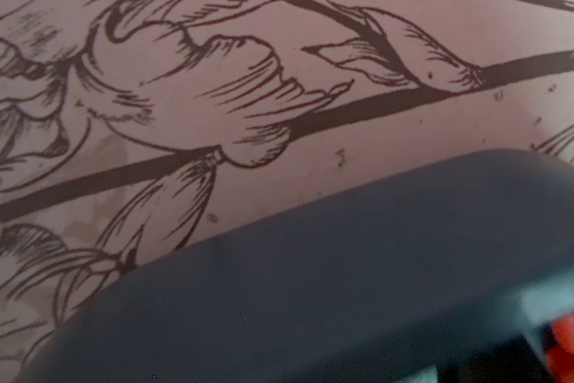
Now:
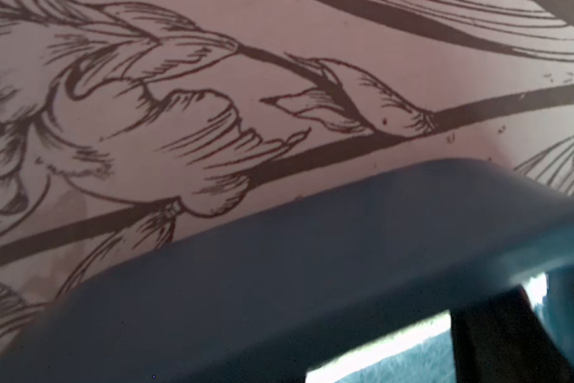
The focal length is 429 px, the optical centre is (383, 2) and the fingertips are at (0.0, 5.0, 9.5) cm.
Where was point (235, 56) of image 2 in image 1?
[276, 3]
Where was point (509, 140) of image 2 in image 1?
[560, 100]
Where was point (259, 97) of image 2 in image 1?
[300, 46]
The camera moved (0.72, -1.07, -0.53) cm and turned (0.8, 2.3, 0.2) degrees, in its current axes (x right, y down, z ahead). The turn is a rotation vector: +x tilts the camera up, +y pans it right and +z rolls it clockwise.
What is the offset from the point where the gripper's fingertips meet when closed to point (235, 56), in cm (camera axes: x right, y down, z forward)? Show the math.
Same point in image 1: (276, 3)
Lens distortion: small, but non-square pixels can throw off triangulation
Depth by eye ≈ 10.4 cm
Right of the camera = (x - centre x) * depth / focal length = (235 - 383) * 10.4 / 429 = -3.6 cm
Down from the camera = (y - centre y) * depth / focal length = (56 - 2) * 10.4 / 429 = 1.3 cm
Offset = (right, down, depth) - fingertips = (-3.6, 1.3, 10.4) - (0.0, 5.0, 9.5) = (-3.6, -3.7, 0.9) cm
Between the fingers? no
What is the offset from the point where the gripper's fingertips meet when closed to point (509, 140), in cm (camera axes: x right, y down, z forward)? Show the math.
Same point in image 1: (560, 100)
Lens distortion: small, but non-square pixels can throw off triangulation
Depth by eye ≈ 12.1 cm
Right of the camera ≈ 3.6 cm
Down from the camera ≈ 3.6 cm
Offset = (right, down, depth) - fingertips = (3.6, 3.6, 12.1) - (0.0, 5.0, 9.5) = (3.6, -1.4, 2.6) cm
Between the fingers? no
